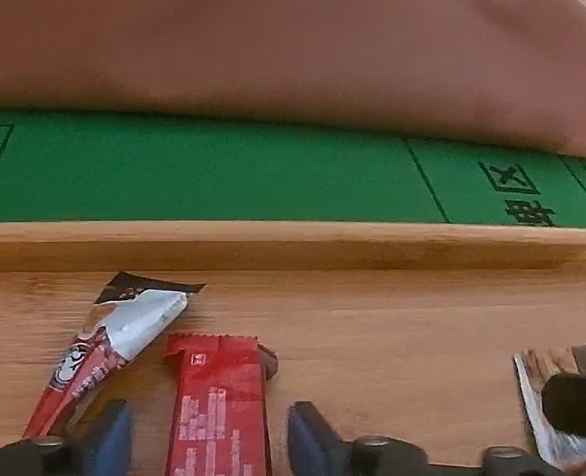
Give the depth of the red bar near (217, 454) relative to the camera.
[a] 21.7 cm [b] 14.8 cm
b
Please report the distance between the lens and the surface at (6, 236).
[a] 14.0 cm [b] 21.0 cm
b
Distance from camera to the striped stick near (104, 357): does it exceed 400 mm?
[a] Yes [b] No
b
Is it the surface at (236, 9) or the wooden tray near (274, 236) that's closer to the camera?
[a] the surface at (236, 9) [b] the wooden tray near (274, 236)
b
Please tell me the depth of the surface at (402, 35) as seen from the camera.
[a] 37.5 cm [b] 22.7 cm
a
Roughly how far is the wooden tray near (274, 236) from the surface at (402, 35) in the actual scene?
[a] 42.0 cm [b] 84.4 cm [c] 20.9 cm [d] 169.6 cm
c
